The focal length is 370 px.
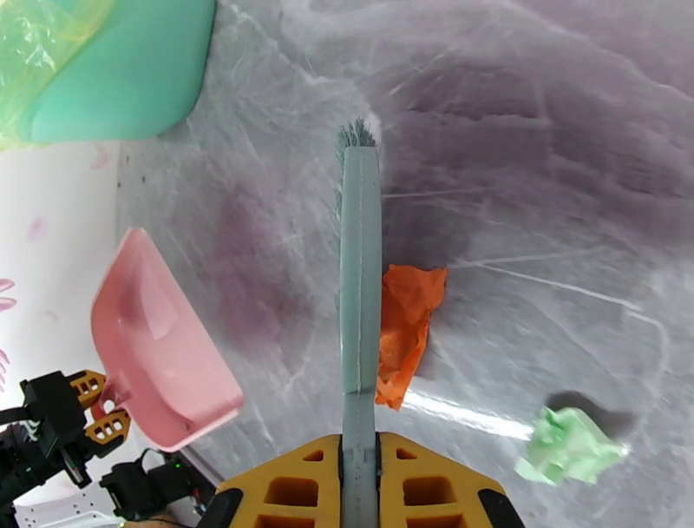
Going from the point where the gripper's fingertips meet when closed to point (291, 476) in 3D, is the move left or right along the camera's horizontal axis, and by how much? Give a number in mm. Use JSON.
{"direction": "left", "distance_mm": 17}

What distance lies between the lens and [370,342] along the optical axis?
83 mm

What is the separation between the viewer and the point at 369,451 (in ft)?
0.244

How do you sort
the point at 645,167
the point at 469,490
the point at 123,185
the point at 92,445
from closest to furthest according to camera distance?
the point at 469,490
the point at 645,167
the point at 92,445
the point at 123,185

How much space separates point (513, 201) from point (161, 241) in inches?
15.53

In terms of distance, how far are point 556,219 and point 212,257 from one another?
0.939ft

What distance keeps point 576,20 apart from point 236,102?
27.2 centimetres

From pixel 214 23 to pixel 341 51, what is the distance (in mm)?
217

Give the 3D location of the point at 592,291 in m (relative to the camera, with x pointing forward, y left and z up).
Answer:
(0.141, -0.108, -0.012)

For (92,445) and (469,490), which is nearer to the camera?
(469,490)

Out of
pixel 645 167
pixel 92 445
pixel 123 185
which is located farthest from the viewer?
pixel 123 185

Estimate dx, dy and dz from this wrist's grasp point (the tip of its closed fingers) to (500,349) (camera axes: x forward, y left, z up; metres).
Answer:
(0.081, -0.071, 0.006)

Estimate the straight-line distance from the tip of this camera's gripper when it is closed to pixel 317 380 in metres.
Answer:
0.168

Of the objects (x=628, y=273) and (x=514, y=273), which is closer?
(x=628, y=273)

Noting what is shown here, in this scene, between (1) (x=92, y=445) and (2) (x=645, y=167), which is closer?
(2) (x=645, y=167)

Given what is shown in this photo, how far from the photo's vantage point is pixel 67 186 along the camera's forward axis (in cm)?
50.9

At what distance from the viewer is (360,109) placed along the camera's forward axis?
8.25 inches

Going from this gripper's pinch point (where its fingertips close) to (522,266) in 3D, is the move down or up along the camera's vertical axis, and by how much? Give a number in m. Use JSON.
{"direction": "up", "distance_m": 0.048}

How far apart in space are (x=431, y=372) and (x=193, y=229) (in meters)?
0.271

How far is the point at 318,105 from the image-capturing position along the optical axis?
230 millimetres

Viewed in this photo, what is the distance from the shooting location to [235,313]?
0.309 metres

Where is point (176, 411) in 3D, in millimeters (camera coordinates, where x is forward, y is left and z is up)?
(262, 152, -123)

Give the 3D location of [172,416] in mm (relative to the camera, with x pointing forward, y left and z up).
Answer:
(259, 156, -128)

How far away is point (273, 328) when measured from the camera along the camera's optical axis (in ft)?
0.907

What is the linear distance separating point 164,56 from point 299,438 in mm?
375

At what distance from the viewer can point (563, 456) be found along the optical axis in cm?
13.3

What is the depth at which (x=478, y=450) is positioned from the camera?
0.592 ft
